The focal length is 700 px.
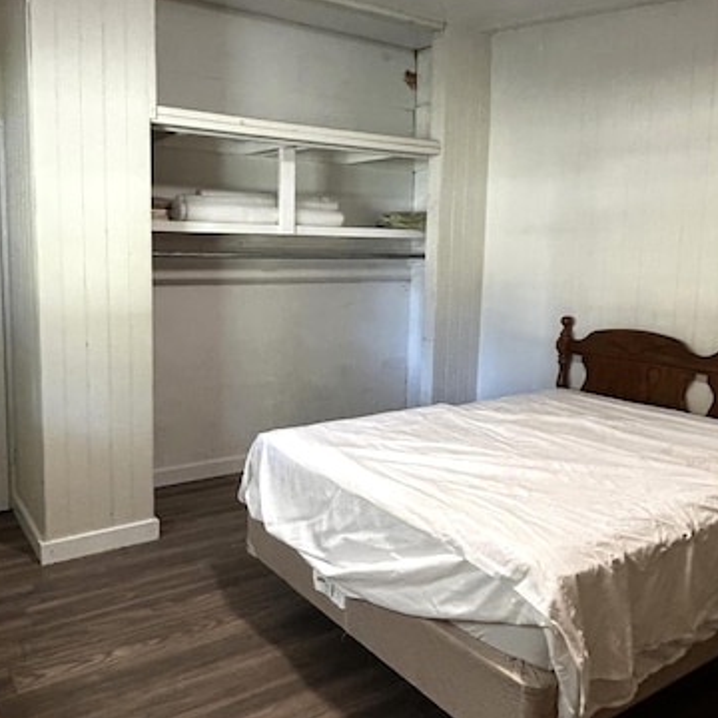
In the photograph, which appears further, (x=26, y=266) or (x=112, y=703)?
(x=26, y=266)

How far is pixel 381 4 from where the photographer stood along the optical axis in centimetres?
378

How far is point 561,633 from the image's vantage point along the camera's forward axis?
1.71 metres

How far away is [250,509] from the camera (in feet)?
9.42

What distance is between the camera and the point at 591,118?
398 centimetres

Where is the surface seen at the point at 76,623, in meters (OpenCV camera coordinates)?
(-1.10, 1.02, 2.69)

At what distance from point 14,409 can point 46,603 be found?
116cm

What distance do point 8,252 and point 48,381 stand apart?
2.83 ft

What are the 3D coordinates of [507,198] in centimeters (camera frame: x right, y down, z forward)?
(92, -101, 445)

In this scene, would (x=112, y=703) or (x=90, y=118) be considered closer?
(x=112, y=703)

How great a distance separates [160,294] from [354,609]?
2.27 meters

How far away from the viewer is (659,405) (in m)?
3.75

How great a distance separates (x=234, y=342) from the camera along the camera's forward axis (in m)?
4.24

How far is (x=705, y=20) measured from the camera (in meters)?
3.47

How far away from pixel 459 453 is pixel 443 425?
397mm

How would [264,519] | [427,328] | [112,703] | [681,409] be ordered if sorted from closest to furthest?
1. [112,703]
2. [264,519]
3. [681,409]
4. [427,328]

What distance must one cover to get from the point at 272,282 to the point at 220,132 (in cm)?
117

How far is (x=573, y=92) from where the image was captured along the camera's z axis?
4.04 m

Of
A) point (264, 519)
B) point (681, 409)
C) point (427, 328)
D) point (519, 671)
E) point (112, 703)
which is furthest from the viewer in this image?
point (427, 328)

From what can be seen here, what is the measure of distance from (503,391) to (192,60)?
2740 mm

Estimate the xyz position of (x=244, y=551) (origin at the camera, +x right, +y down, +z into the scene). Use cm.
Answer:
(-56, 92, 337)

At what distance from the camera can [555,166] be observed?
4.17 metres

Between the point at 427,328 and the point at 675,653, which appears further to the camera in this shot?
the point at 427,328
